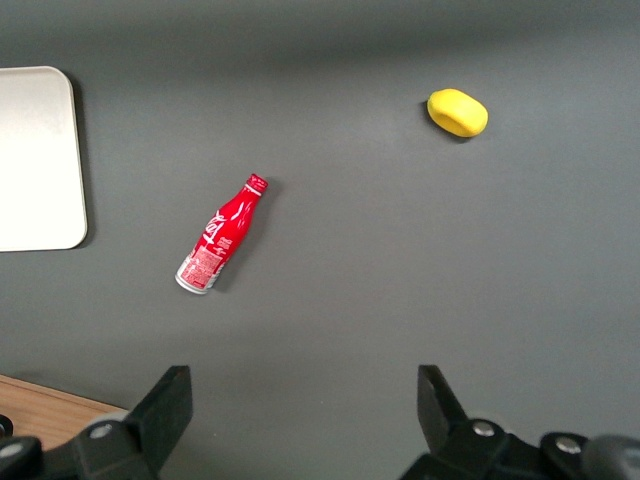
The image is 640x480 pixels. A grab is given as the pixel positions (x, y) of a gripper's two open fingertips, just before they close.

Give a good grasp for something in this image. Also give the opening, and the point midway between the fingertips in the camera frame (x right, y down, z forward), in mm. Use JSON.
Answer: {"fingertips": [[207, 218], [247, 246]], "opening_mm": 71, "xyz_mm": [-141, -11, 560]}

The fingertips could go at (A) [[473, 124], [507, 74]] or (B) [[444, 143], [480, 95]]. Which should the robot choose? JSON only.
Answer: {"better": "B", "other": "finger_hits_object"}

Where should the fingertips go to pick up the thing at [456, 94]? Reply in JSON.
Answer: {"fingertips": [[440, 135], [471, 95]]}

